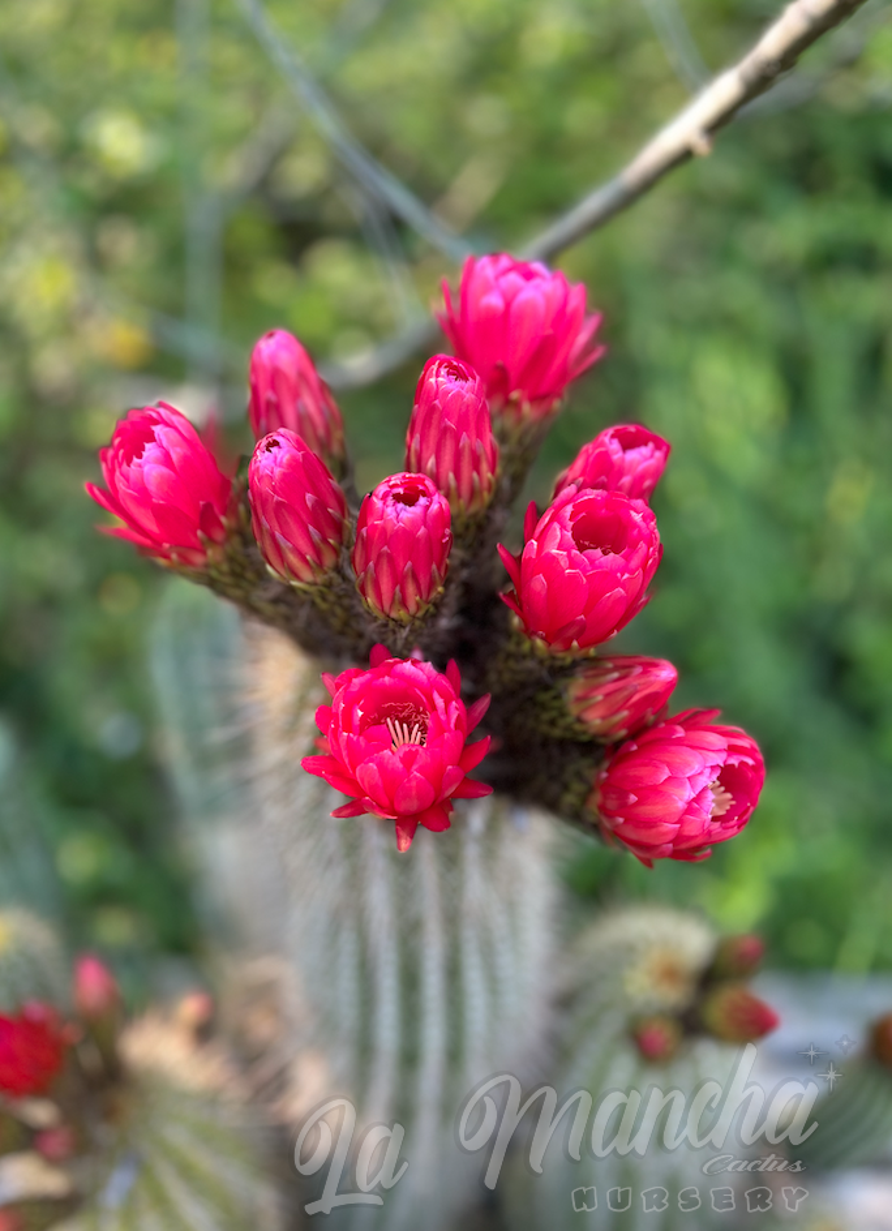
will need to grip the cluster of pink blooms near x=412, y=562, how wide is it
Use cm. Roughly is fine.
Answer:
17cm
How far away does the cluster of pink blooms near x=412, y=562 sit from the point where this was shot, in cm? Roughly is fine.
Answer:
33cm
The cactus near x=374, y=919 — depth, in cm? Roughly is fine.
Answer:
47cm
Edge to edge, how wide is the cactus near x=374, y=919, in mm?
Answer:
113mm
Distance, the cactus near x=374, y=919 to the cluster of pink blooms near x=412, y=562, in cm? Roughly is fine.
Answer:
19cm
